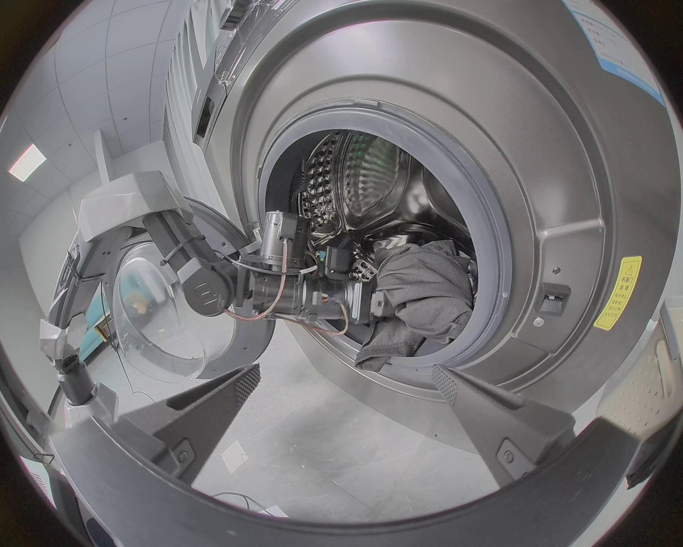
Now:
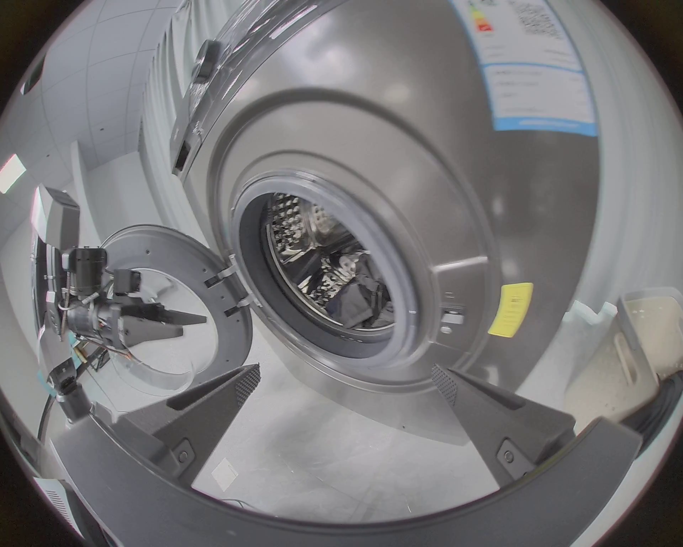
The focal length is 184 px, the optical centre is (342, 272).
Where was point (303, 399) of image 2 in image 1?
[323, 393]
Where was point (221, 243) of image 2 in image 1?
[243, 214]
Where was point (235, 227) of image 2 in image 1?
[262, 190]
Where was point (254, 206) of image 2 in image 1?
[288, 162]
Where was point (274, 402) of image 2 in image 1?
[292, 394]
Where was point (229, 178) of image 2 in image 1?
[258, 131]
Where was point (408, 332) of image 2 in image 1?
[489, 324]
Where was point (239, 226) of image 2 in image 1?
[267, 188]
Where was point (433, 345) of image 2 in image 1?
[511, 342]
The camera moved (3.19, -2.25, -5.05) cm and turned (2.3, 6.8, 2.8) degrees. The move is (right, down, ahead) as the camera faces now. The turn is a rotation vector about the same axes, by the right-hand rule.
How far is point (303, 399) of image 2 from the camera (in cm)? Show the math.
In image 1: (323, 393)
Lens distortion: too large to triangulate
Depth by eye ~ 56.4 cm
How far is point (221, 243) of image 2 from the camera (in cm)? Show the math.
In image 1: (243, 214)
Lens distortion: too large to triangulate
Depth by eye ~ 33.9 cm
